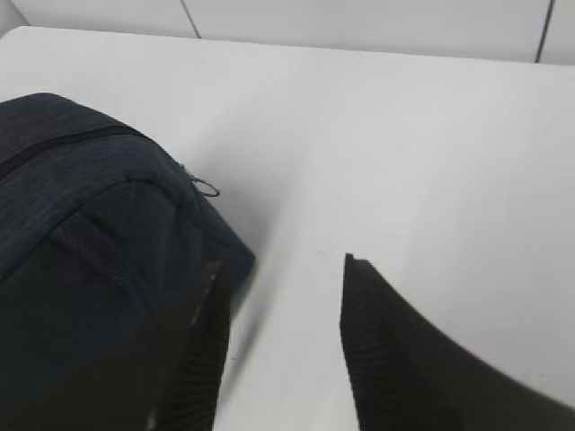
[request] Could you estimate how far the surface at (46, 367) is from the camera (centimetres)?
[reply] Around 21.2 centimetres
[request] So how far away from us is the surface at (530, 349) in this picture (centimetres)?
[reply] Around 29.8 centimetres
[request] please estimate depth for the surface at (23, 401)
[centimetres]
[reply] Around 20.9 centimetres
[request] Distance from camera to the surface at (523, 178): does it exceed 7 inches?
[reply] Yes
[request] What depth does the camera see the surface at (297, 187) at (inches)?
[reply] Around 16.9 inches
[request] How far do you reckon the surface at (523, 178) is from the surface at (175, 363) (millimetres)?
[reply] Around 368 millimetres
